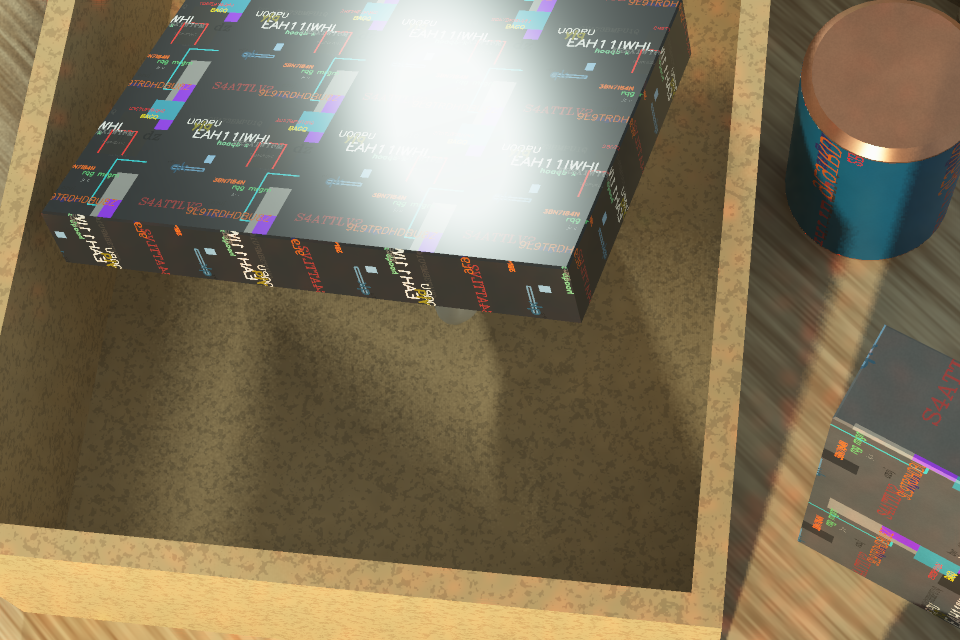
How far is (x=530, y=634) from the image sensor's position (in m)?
0.717

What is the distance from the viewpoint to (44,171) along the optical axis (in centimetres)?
76.0

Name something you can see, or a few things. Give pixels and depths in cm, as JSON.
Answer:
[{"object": "can", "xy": [876, 130], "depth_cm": 73.6}]

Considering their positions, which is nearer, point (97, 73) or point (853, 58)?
point (853, 58)

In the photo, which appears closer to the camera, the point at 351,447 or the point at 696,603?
the point at 696,603

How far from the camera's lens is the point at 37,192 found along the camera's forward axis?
2.475ft

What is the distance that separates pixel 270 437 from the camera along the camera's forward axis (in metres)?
0.827

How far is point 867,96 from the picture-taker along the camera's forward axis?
2.432ft

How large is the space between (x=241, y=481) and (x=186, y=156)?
162mm

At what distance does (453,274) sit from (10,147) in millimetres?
319

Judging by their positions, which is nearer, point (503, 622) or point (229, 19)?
point (503, 622)

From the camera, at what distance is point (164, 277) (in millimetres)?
859

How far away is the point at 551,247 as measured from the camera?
0.655 metres

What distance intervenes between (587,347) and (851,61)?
0.572 feet

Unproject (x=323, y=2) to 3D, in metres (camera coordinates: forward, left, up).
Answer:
(0.785, 0.066, 0.134)

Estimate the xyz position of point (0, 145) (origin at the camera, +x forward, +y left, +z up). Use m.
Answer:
(0.895, 0.231, 0.084)

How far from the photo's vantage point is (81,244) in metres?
0.736

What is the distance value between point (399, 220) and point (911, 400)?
19.4cm
